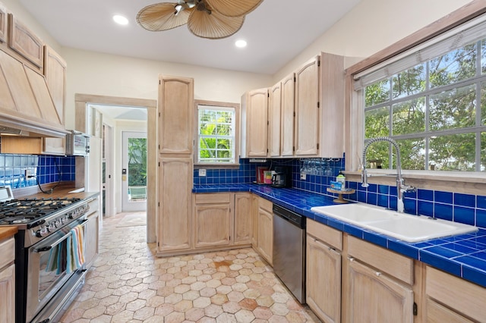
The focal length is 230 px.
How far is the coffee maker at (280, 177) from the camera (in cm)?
325.0
